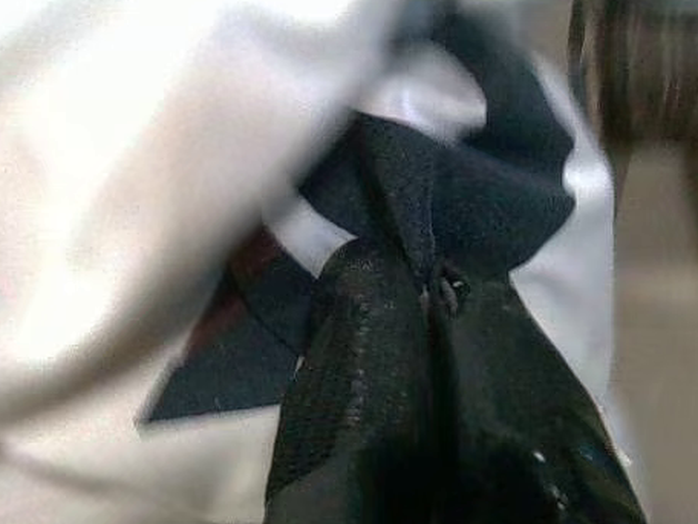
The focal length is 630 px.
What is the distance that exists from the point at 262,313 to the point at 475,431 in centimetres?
4.4

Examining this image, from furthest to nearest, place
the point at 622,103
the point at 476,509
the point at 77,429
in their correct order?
1. the point at 622,103
2. the point at 77,429
3. the point at 476,509

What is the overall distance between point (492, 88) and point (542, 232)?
0.093ft

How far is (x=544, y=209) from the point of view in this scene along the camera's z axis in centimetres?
10.9

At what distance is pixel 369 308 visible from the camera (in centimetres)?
7.3

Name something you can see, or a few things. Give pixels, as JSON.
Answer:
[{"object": "drooping white shirt", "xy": [101, 160]}]

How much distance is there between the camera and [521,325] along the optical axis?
0.235 ft

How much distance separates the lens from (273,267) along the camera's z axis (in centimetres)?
9.6

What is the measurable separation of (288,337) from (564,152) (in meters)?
0.068

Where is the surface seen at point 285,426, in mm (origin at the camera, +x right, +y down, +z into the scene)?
(-6, 17, 65)

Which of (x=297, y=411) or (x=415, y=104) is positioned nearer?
(x=297, y=411)

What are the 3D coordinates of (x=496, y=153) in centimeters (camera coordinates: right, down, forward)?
(2.7, -2.0, 11.4)

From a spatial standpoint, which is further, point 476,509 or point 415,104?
point 415,104

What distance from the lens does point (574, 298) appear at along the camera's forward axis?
117 mm

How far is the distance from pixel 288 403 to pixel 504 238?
53 mm

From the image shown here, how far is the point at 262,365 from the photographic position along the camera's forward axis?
0.308ft

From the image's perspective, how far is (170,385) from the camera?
92 mm

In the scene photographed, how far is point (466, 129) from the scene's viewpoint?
10.9 cm
